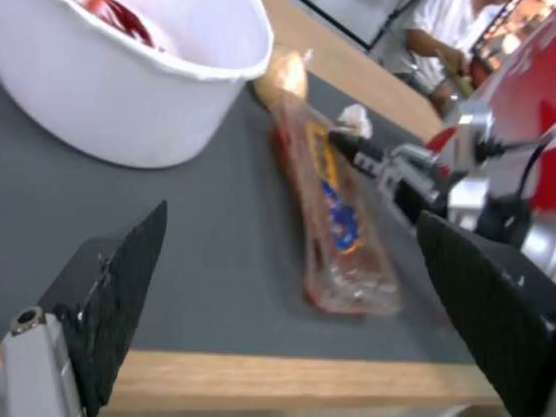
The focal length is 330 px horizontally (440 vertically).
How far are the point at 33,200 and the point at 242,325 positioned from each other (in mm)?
150

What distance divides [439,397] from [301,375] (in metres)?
0.16

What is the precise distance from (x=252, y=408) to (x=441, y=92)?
1608 mm

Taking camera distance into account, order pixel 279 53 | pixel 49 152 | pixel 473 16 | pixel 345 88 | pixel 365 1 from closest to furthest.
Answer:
pixel 49 152 → pixel 279 53 → pixel 345 88 → pixel 473 16 → pixel 365 1

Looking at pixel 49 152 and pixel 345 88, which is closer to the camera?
pixel 49 152

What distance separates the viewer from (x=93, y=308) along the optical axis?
0.08 meters

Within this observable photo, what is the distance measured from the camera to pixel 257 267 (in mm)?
273

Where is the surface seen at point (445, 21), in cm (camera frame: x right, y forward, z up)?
(100.6, 202.3, 84.6)

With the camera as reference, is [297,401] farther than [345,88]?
No

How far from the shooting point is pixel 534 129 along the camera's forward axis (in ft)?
1.34

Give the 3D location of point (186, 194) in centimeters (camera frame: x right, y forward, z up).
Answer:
(-7.7, 27.1, 0.8)

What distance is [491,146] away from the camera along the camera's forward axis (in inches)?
10.81

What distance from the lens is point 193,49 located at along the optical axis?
1.129 feet

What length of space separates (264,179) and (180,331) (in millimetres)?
164

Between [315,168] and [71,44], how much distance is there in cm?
21.1

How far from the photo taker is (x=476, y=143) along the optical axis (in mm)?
282

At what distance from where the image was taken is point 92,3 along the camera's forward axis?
11.26 inches

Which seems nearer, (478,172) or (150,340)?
(150,340)

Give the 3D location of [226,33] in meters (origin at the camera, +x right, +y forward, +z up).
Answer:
(-0.051, 0.327, 0.131)

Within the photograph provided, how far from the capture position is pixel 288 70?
40.1 cm

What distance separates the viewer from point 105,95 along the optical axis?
20.3cm

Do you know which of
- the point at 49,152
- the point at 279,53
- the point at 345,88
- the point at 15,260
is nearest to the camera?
the point at 15,260

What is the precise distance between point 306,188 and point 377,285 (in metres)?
0.09
